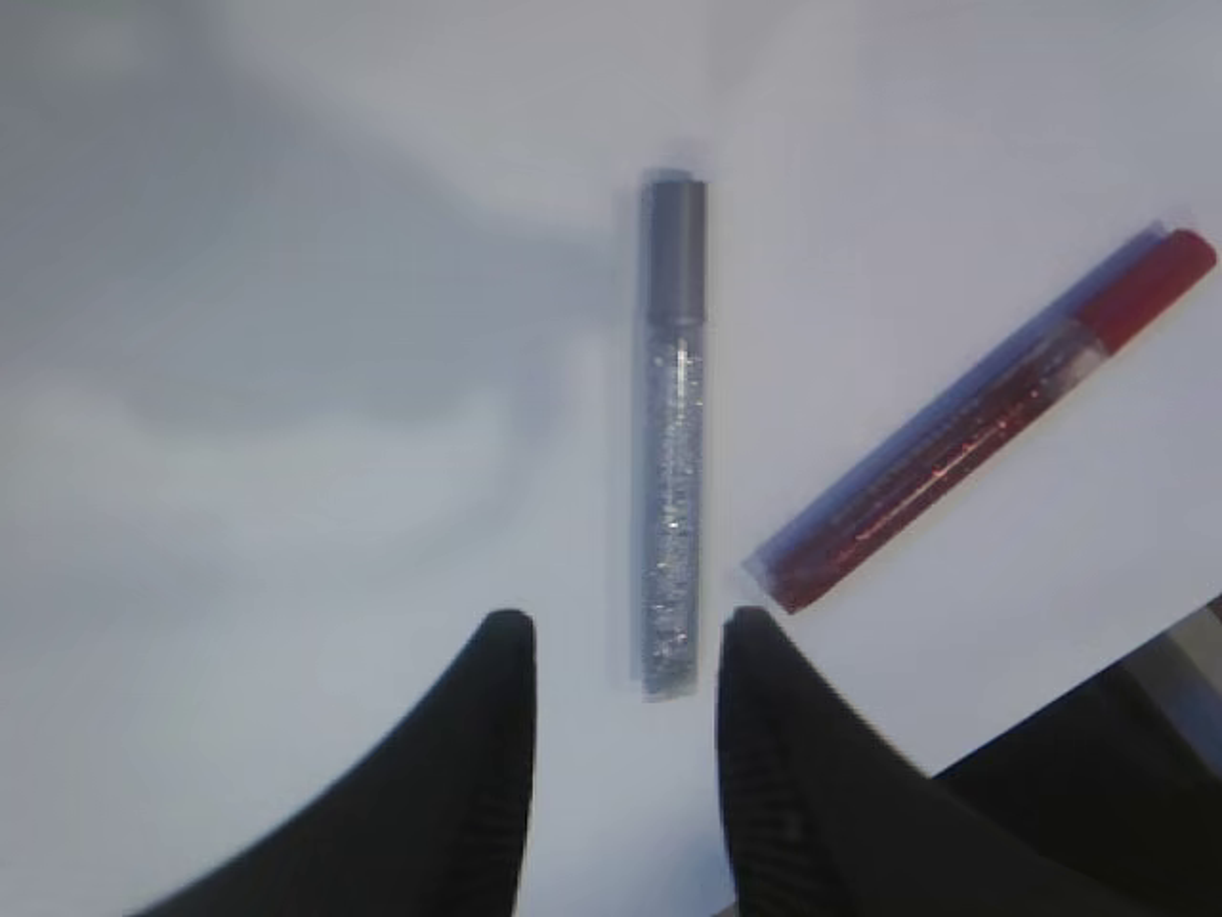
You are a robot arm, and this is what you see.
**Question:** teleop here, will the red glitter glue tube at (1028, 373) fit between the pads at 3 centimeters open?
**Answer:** Yes

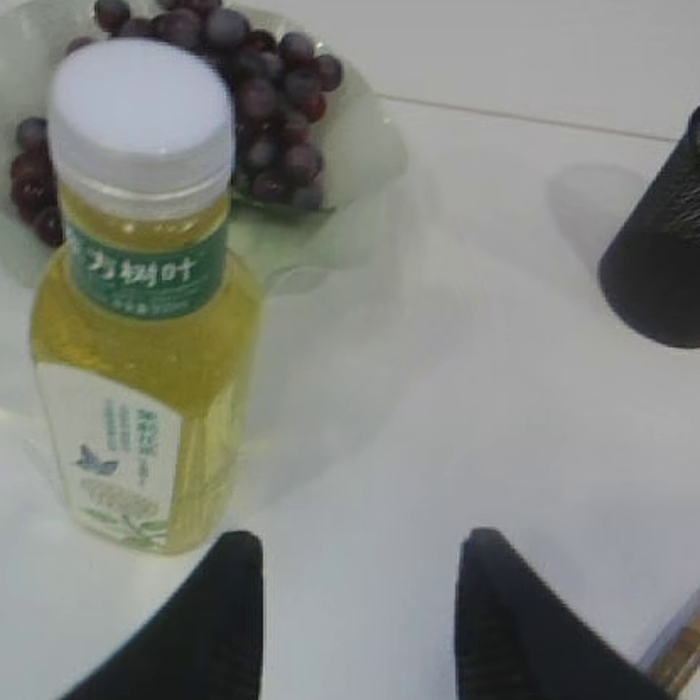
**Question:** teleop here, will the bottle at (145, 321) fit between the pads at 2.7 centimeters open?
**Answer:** No

